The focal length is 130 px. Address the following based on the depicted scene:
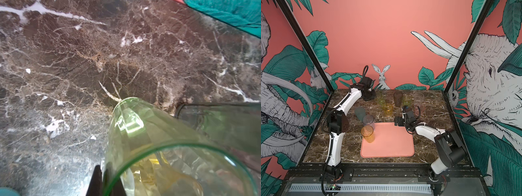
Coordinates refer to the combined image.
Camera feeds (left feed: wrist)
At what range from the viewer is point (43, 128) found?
0.590 feet

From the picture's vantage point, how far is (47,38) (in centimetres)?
17.6

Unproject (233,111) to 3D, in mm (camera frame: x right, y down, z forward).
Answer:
(132, 16, 209)

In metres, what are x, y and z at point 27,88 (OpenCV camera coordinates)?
(-0.145, -0.013, 0.168)

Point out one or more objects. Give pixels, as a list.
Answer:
- green glass (145, 128)

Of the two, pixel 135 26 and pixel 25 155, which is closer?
pixel 25 155

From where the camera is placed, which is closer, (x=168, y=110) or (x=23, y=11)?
(x=23, y=11)

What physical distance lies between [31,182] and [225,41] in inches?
17.87

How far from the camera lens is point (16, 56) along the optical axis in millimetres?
159

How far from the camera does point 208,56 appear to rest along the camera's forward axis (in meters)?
0.324

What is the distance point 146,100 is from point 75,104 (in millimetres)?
129

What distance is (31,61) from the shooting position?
16.8cm

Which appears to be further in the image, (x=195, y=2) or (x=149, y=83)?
(x=195, y=2)

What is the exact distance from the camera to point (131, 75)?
242 mm

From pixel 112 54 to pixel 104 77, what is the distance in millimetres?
39

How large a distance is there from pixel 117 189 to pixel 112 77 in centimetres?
17.5

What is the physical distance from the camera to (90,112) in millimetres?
212

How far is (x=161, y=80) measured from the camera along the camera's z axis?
0.272 metres
